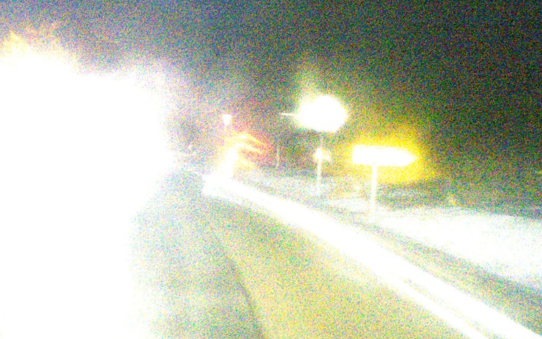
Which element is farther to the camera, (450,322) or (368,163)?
(368,163)

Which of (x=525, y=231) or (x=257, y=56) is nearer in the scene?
(x=525, y=231)

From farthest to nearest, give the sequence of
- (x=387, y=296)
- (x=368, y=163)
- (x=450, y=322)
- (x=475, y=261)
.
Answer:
1. (x=368, y=163)
2. (x=475, y=261)
3. (x=387, y=296)
4. (x=450, y=322)

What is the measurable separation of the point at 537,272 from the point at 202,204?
11.7m

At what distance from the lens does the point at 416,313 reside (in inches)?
319

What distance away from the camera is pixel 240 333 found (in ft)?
23.0

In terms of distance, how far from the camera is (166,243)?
517 inches

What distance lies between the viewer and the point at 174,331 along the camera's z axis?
23.6ft

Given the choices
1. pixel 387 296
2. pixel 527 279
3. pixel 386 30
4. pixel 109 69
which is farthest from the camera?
pixel 109 69

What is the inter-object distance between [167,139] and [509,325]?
232 ft

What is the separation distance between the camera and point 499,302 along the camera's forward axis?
8.12 m

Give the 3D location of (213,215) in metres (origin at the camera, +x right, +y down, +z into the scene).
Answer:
(-1.19, 0.89, 17.75)

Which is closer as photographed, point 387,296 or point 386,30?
point 387,296

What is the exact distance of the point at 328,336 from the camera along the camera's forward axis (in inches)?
280

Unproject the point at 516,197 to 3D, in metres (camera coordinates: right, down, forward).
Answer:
(5.12, 0.55, 18.34)

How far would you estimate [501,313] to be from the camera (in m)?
7.73

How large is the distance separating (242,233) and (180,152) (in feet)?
206

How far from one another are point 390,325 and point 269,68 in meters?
16.4

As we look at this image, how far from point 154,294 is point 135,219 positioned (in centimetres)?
840

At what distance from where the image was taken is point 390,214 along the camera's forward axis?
23.3 meters

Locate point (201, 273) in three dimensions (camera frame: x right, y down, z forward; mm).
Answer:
(-817, 1148, 10149)

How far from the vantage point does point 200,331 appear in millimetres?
7118

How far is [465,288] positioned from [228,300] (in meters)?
2.48
